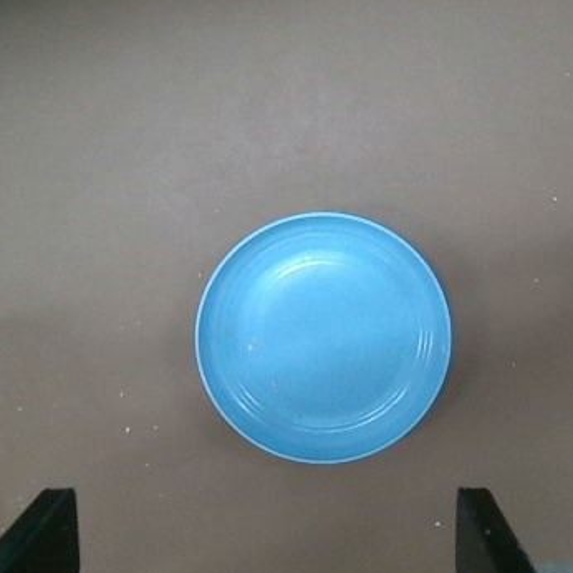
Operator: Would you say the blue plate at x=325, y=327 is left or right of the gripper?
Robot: right
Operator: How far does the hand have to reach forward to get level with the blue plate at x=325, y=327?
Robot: 34.9 cm
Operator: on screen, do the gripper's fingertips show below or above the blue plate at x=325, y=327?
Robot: below
